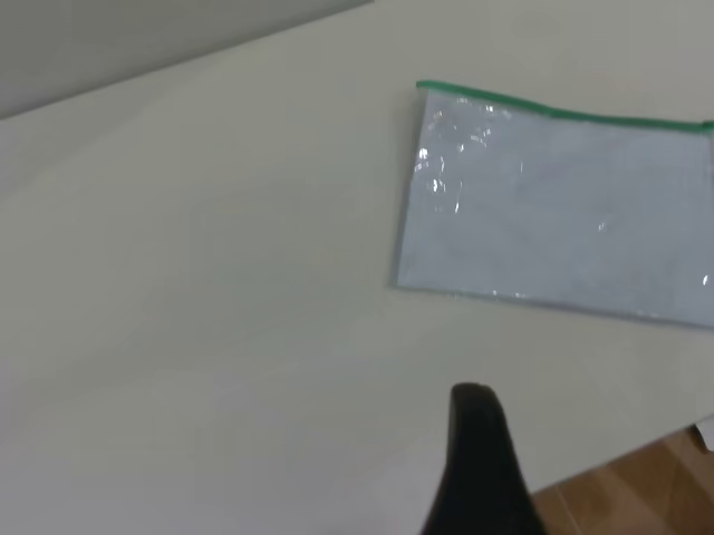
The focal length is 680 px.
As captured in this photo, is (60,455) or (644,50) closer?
(60,455)

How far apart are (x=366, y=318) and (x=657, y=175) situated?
0.338m

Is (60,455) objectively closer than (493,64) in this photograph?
Yes

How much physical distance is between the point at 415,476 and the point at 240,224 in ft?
0.969

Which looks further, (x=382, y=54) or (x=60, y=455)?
(x=382, y=54)

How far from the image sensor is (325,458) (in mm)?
583

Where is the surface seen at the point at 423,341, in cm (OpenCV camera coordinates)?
(5.4, 6.1, 63.1)

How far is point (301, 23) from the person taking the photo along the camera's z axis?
2.655ft

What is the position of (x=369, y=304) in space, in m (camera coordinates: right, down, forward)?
(0.005, 0.028, 0.646)

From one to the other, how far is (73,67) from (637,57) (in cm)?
61.9

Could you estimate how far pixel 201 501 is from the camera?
566 mm

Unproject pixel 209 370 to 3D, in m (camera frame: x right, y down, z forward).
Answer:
(-0.140, 0.086, 0.616)

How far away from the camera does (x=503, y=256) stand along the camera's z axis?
668mm

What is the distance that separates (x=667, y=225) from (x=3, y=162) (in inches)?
26.60

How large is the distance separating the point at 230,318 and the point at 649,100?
499 millimetres

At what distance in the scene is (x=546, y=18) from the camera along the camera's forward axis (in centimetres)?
79.4

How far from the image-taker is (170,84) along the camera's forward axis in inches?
29.92

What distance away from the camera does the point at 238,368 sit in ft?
2.023

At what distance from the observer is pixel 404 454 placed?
0.586 metres

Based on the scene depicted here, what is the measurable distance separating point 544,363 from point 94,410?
40.1 centimetres

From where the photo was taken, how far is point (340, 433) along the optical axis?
1.944ft
